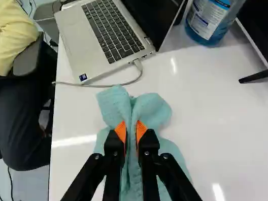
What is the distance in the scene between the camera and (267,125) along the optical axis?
246mm

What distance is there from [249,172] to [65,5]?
697 millimetres

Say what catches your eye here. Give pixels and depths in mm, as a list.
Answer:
- laptop (75, 37): 360 mm
- white table (227, 125): 252 mm
- green towel (154, 109): 226 mm

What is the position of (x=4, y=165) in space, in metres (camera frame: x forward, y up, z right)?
(0.980, -0.576, -1.142)

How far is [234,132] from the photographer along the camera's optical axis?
0.245 m

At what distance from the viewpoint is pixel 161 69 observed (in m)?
0.315

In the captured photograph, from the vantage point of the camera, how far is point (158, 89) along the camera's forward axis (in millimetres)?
294

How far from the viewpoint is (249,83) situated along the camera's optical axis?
0.936ft

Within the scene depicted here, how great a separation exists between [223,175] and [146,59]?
30.1 centimetres

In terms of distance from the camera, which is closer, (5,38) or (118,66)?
(118,66)

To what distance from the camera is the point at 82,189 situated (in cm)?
9.1

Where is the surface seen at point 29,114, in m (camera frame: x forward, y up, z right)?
(0.509, -0.063, -0.459)

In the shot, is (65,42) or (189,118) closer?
(189,118)

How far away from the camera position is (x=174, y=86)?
0.967ft

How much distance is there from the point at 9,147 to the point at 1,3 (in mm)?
520

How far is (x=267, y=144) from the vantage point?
0.760 ft

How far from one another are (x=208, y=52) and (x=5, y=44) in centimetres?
66.8

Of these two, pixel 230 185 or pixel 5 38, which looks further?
pixel 5 38
